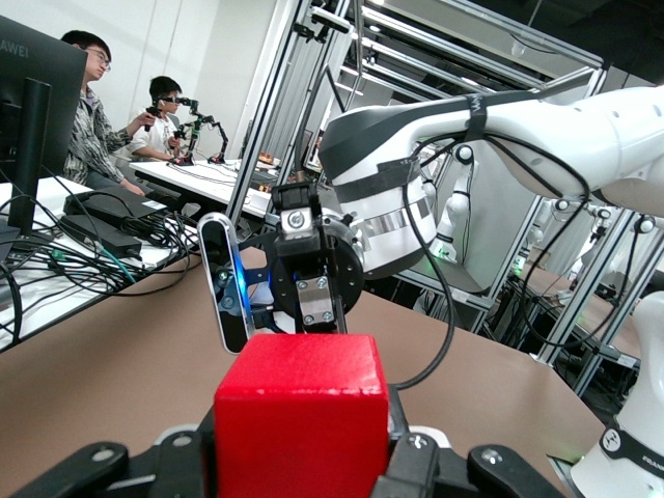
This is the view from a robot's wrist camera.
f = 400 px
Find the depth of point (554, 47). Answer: 1.90 meters.
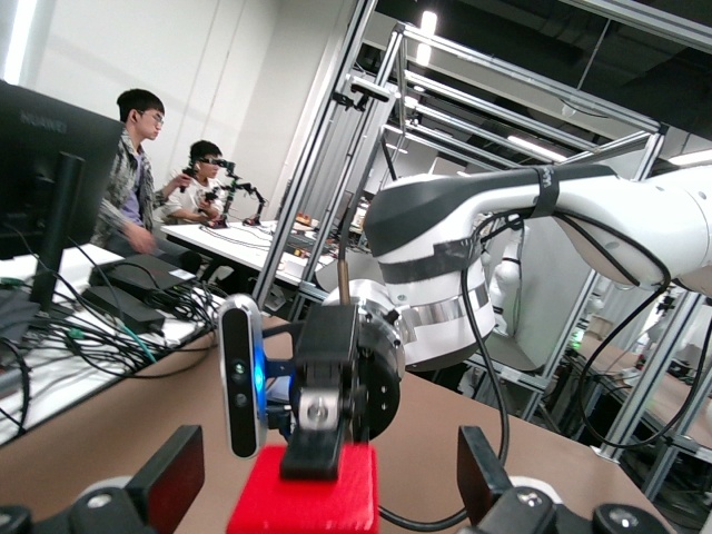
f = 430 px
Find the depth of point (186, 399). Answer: 0.79 meters.
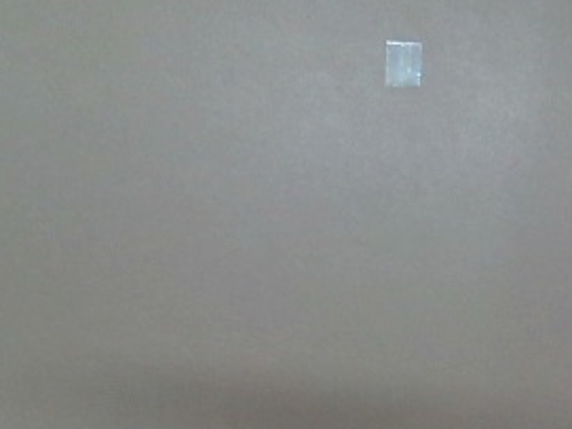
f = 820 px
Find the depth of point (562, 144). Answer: 0.54 meters.
